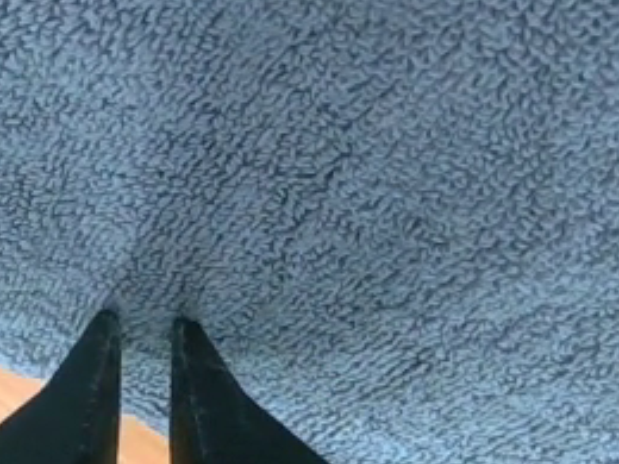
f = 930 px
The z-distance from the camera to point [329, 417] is 158 mm.
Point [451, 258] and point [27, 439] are 66 mm apart.
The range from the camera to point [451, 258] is 134 mm.
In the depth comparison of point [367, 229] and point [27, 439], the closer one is point [27, 439].
